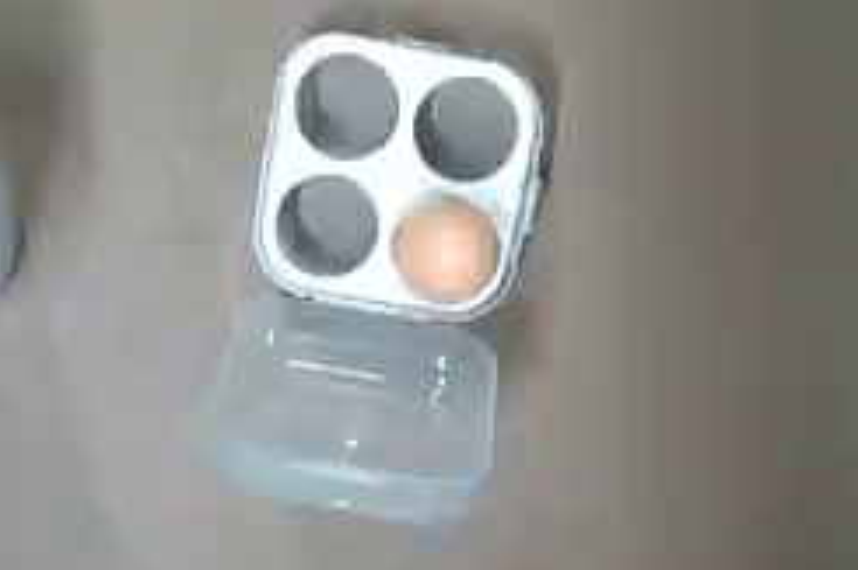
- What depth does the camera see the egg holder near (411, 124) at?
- The egg holder near (411, 124) has a depth from the camera of 20.8in.
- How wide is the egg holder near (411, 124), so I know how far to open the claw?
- From the image, the width of the egg holder near (411, 124) is estimated at 4.3in.
